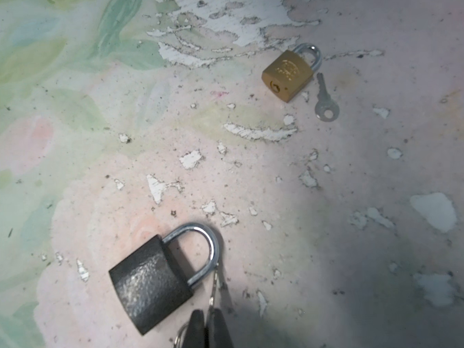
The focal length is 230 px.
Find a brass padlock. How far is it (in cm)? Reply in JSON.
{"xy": [288, 74], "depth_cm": 12.8}
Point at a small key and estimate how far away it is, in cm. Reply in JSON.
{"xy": [326, 105], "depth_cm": 13.2}
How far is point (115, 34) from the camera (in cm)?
15.4
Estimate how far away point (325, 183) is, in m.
0.122
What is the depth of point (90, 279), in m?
0.119
